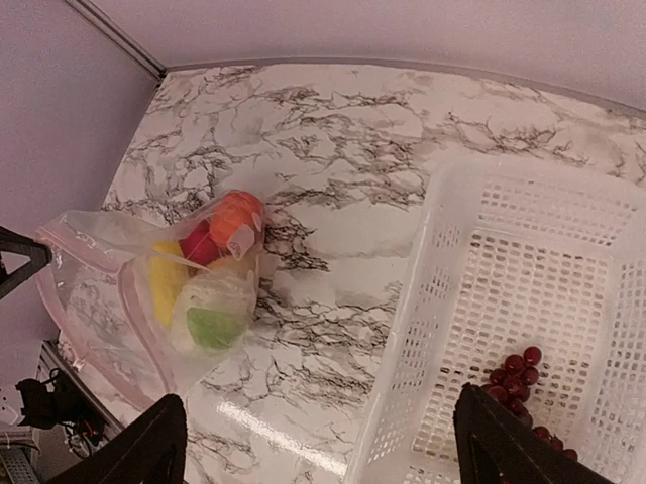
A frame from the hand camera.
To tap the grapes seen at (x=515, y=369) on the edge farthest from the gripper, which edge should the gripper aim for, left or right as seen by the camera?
Right
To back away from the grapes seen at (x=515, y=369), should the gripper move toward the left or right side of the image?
Left
